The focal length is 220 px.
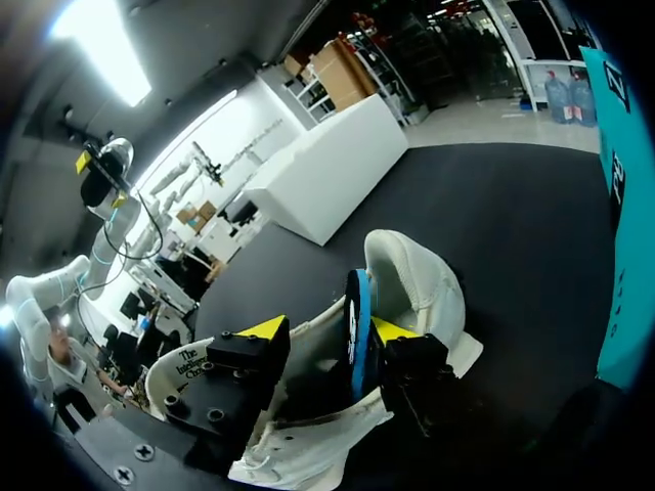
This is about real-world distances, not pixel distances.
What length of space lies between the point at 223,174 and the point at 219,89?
2.09m

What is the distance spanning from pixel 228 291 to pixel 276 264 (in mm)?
193

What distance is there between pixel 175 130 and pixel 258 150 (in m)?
1.98

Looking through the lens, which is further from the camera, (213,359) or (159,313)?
(159,313)

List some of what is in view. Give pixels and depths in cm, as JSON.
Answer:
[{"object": "shoe", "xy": [410, 267], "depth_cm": 9.7}]

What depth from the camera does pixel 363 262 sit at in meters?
0.29

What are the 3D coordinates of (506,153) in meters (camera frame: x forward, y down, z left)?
(0.230, -0.135, -0.272)

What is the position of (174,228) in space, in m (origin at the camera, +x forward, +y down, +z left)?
(3.521, -0.254, 3.087)

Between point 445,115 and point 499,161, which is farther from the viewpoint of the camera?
point 445,115

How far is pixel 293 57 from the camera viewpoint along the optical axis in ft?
10.66

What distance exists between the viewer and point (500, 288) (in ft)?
0.47

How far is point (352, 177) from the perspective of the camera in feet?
1.22

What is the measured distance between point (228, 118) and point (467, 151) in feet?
16.08

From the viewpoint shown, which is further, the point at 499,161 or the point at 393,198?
the point at 393,198

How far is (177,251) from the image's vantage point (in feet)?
11.65

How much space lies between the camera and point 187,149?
124.9 cm

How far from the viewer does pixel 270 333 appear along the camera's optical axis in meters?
0.09

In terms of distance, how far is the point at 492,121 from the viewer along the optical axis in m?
1.55
